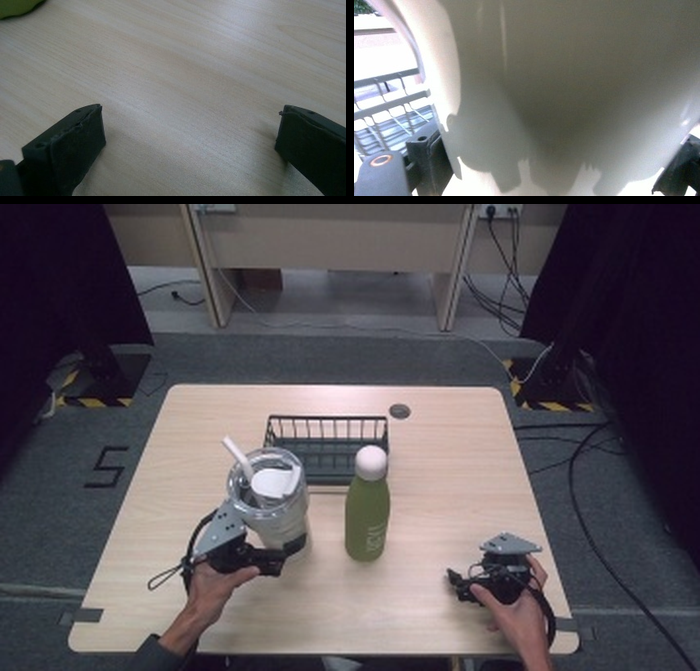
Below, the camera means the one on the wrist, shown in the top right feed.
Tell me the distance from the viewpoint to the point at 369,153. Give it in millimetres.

233

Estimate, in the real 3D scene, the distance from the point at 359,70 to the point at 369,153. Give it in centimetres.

148.1

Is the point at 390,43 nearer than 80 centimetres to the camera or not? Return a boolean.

False

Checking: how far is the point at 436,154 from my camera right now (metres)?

0.069

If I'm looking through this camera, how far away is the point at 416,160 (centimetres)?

6.7

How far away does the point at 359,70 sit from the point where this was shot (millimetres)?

1282

